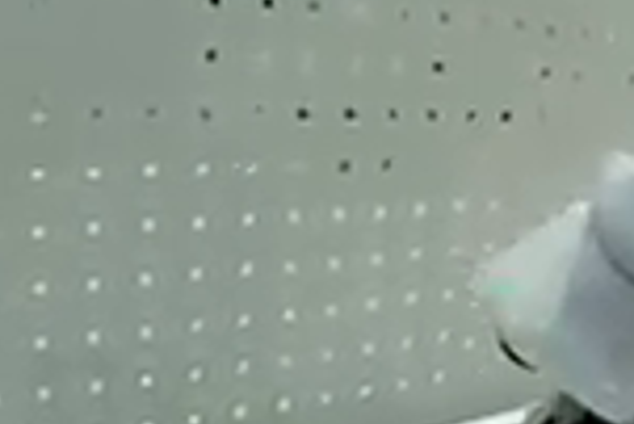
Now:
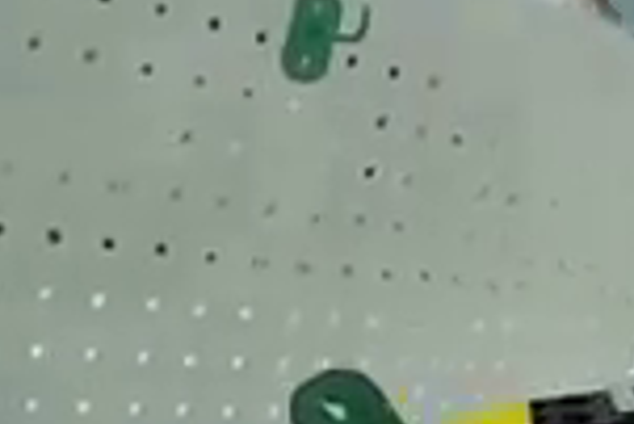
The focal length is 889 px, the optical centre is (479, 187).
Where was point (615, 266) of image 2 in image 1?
out of view
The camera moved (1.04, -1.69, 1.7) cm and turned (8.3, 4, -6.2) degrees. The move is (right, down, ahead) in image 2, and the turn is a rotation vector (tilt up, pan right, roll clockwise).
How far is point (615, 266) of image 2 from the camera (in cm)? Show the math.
In image 1: out of view, so can't triangulate
Estimated depth ≈ 59.5 cm
